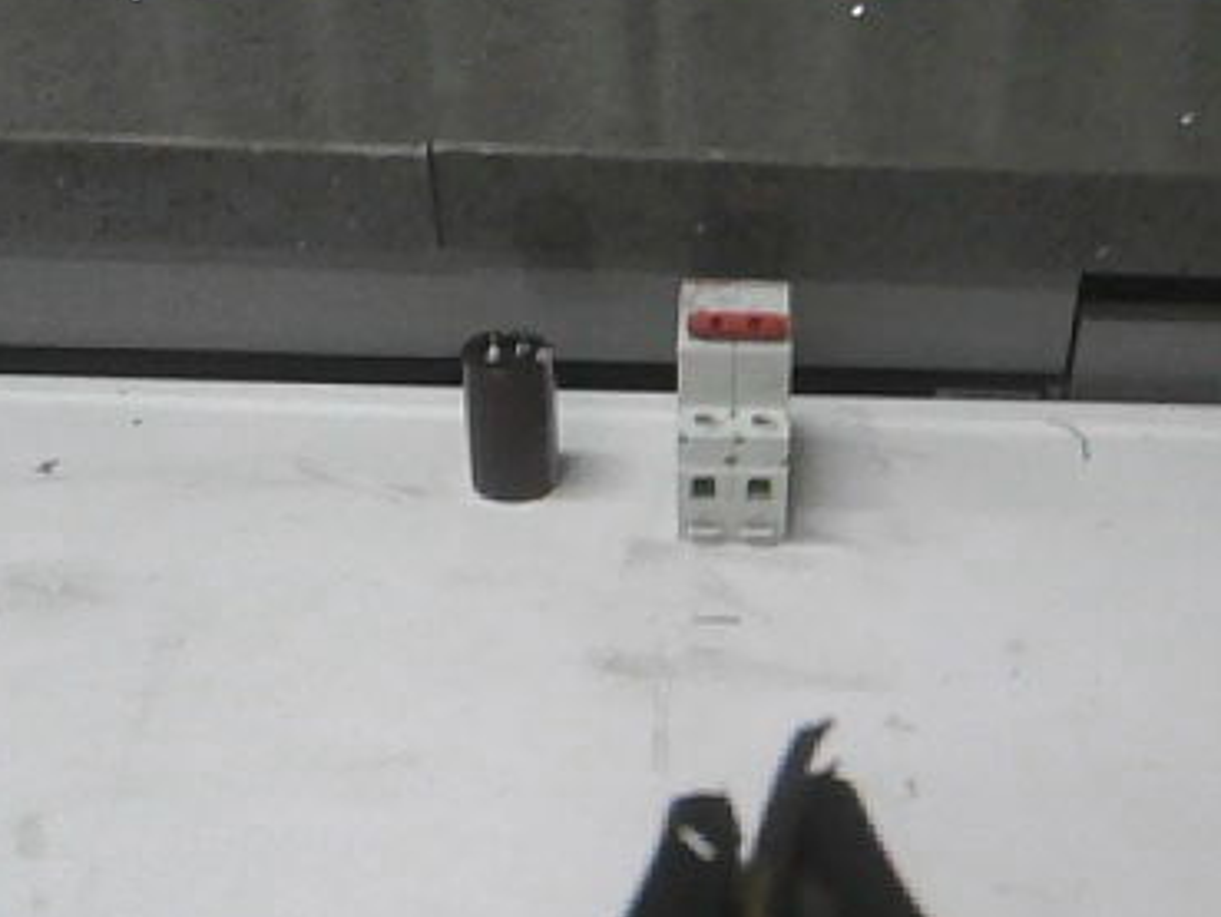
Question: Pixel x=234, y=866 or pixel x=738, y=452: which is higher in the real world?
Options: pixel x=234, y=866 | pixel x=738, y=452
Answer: pixel x=738, y=452

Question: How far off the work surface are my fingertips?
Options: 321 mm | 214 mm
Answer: 214 mm

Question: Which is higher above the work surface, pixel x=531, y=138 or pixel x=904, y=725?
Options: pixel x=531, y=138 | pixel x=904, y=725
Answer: pixel x=531, y=138

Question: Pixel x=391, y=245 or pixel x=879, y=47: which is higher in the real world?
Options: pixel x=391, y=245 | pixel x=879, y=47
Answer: pixel x=879, y=47

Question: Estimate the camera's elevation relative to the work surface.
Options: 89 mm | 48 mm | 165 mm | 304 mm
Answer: 304 mm

